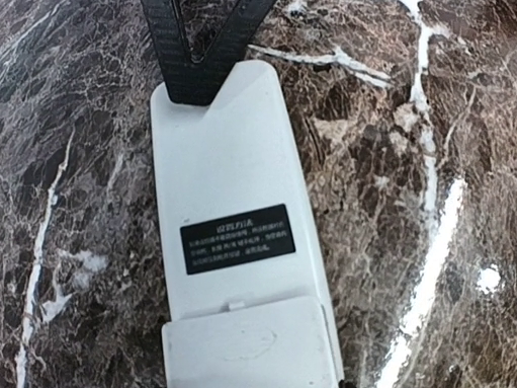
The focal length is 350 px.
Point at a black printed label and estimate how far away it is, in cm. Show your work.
Position in the image: (251, 236)
Endpoints: (184, 251), (290, 228)
Size in the image = √((290 - 184)² + (251 - 228)²) = 108 px
Physical size ≈ 3.6 cm
Distance from the camera = focal length × physical size / size in the image = 350 × 3.6 / 108 = 11.7 cm
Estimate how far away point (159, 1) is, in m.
0.092
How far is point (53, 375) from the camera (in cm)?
12.8
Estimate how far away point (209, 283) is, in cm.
11.1
